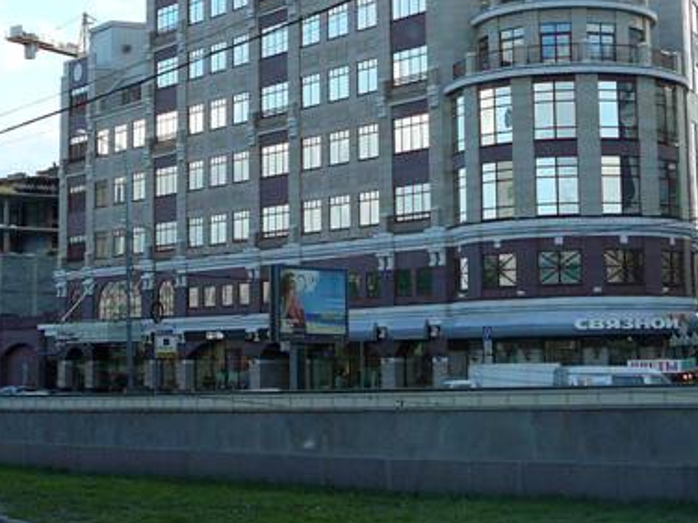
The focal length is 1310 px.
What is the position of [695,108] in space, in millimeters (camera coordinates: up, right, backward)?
(7723, 17491, -65338)

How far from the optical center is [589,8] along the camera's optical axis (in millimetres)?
59108

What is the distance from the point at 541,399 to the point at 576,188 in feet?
107

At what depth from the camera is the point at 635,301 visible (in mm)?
57356

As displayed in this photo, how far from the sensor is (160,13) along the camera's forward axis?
7812cm

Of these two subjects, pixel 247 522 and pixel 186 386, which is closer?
pixel 247 522

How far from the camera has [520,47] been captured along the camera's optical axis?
59.2 meters

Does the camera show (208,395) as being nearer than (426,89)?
Yes

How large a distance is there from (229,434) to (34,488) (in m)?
3.04

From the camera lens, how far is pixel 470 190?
2356 inches

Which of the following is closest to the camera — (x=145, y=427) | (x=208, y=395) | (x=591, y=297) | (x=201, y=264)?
(x=145, y=427)

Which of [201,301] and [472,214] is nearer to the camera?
[472,214]

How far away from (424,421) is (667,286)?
141ft

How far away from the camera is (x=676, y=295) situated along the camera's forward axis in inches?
2307

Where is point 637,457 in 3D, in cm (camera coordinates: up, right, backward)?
(-226, 335, -1530)

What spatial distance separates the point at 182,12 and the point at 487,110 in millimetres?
24536

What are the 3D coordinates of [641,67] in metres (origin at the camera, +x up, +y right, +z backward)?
(8.80, 13.29, -58.72)

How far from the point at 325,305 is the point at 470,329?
56.1 feet

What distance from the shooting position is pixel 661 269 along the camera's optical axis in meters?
58.5

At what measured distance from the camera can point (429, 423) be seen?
17.7m

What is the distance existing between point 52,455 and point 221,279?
47298 mm

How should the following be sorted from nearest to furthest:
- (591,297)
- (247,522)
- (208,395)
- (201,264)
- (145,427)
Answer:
(247,522), (145,427), (208,395), (591,297), (201,264)

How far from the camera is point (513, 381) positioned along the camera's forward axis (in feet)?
156
